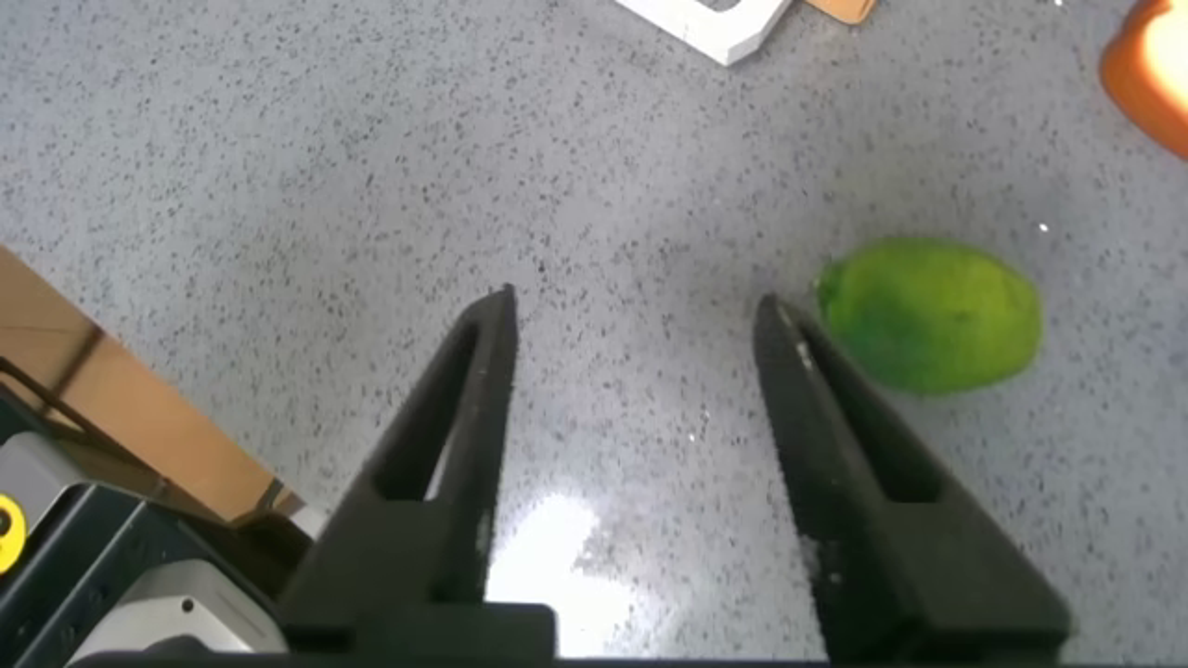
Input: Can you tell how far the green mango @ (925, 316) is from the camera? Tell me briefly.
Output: About 222 mm.
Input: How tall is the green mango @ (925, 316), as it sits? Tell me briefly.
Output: I'd say 58 mm.
